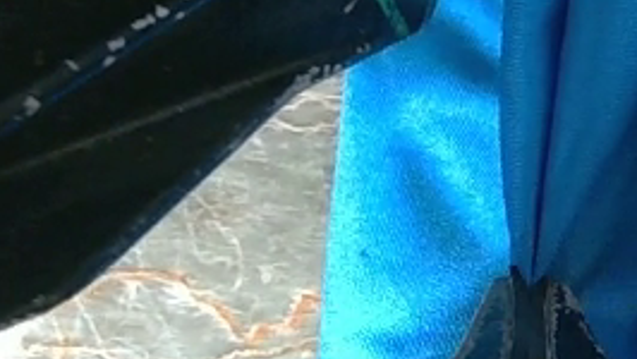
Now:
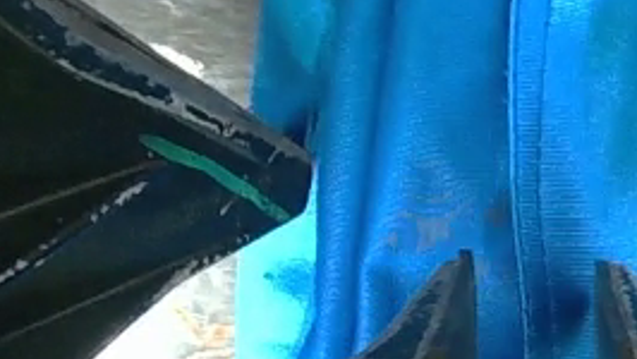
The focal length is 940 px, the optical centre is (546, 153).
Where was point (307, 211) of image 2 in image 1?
moved
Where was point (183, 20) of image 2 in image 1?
out of view
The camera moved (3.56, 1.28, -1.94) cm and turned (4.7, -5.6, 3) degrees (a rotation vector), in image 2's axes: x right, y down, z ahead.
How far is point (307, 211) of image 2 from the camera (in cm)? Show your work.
Match in image 1: it moved, so can't triangulate
Depth by eye ≈ 16.7 cm
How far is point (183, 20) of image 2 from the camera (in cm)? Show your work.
Match in image 1: out of view, so can't triangulate
Depth by eye ≈ 17.1 cm
